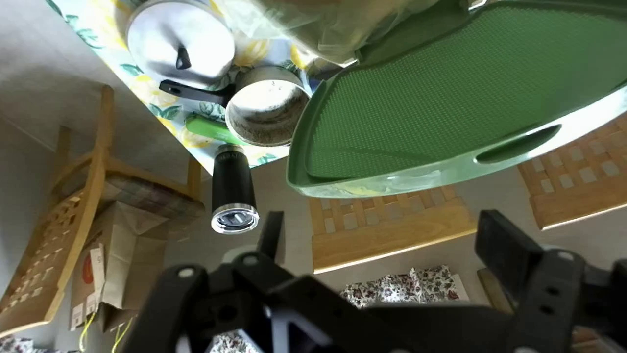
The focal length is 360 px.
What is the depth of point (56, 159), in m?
1.583
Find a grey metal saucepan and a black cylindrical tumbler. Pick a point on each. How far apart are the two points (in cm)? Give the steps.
Grey metal saucepan: pixel (267, 115), depth ~ 73.1 cm
Black cylindrical tumbler: pixel (232, 181), depth ~ 72.2 cm
Gap across the image ~ 15.0 cm
Depth gap = 73.1 - 72.2 = 0.9 cm
Total distance = sqrt(gap across the image**2 + depth gap**2) = sqrt(15.0**2 + 0.9**2) = 15.0 cm
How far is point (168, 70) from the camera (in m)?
0.580
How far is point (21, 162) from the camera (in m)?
1.568
